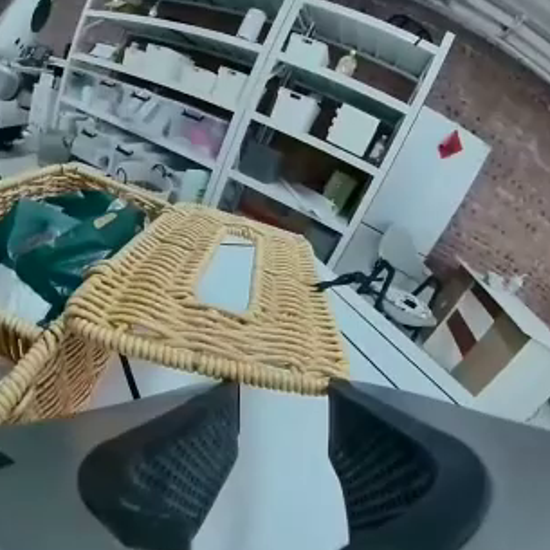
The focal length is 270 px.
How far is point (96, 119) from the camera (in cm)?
198.8
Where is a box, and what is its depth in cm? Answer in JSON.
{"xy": [352, 128], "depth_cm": 157.6}
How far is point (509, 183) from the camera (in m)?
1.933
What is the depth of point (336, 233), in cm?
234.4
